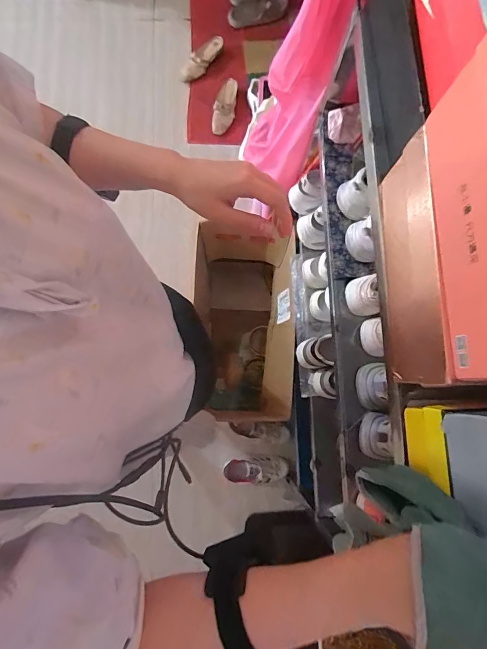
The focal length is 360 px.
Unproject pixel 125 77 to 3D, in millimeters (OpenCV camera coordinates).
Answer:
(-509, -1071, 1572)

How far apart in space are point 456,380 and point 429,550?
0.161 m

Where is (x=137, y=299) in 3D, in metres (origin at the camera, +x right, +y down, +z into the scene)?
(-0.117, -0.028, 0.401)

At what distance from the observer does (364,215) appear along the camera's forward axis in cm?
71.8

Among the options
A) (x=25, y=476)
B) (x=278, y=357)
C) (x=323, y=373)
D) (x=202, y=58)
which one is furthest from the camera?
(x=202, y=58)

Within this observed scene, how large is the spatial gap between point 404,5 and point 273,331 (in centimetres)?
80.5

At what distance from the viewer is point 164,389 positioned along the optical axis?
42.1 centimetres

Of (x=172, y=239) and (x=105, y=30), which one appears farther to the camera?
(x=105, y=30)

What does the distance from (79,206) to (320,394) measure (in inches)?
29.77

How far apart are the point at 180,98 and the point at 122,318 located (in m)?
1.550

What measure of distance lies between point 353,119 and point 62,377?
0.746 m

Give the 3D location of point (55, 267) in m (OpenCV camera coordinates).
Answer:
(-0.139, -0.042, 0.268)

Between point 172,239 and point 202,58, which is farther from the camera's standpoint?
point 202,58

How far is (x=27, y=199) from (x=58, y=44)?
71.89 inches

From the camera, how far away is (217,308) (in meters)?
1.399

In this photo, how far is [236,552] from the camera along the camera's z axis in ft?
1.199

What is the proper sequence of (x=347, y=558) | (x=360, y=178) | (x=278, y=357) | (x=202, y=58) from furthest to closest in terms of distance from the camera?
1. (x=202, y=58)
2. (x=278, y=357)
3. (x=360, y=178)
4. (x=347, y=558)

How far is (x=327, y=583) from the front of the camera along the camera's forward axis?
1.030 ft

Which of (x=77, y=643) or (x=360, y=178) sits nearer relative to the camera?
(x=77, y=643)

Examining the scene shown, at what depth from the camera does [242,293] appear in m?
1.408

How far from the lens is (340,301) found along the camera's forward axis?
2.466ft

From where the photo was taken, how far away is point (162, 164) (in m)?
0.382

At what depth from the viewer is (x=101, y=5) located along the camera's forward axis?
1534 mm
